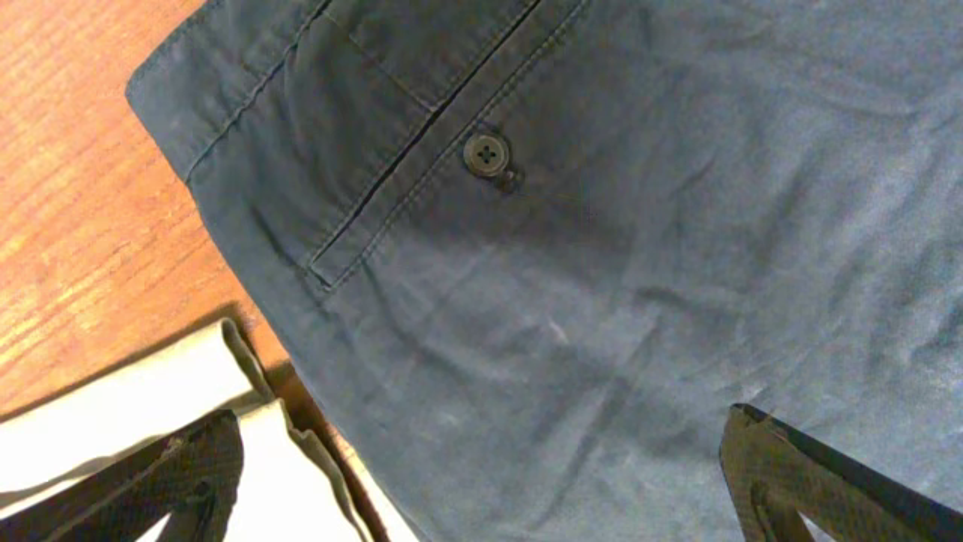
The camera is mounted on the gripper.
Estimate the distance between the fingertips and the button located at [486, 148]. 10.3 cm
Measure how far the navy garment located at [530, 328] is from the gripper's fingertips. 7.6 cm
